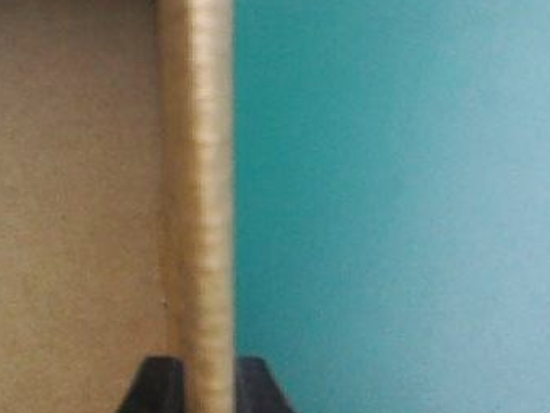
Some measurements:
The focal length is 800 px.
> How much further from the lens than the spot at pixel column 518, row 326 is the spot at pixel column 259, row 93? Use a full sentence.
Relative to the camera, the spot at pixel column 259, row 93 is deeper than the spot at pixel column 518, row 326 by 97 millimeters.
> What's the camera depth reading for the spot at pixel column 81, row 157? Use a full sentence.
The z-distance from the camera to the spot at pixel column 81, row 157 is 199 millimeters.
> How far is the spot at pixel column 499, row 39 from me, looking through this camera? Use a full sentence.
From the look of it, the spot at pixel column 499, row 39 is 475 millimeters from the camera.
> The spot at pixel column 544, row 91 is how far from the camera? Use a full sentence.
The distance from the camera to the spot at pixel column 544, row 91 comes out to 455 millimeters.
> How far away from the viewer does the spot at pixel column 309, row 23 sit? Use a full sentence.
In this image, the depth of the spot at pixel column 309, row 23 is roughly 512 millimeters.
